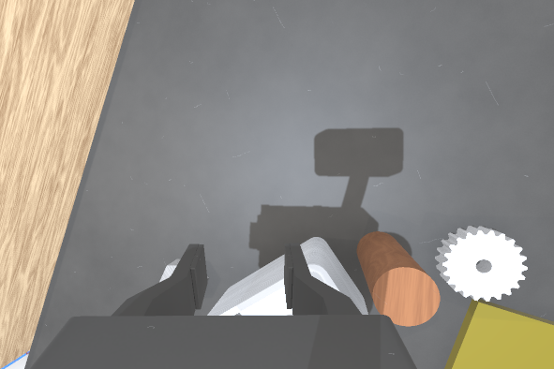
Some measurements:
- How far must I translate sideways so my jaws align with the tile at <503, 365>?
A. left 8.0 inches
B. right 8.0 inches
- B. right 8.0 inches
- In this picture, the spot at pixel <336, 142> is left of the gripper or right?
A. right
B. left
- A. right
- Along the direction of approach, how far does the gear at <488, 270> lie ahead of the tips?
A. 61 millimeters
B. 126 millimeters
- A. 61 millimeters
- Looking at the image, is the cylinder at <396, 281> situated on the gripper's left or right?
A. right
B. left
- A. right
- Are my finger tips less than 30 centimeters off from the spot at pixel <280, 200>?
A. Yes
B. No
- A. Yes
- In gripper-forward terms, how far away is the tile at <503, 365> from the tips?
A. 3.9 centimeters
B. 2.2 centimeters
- A. 3.9 centimeters
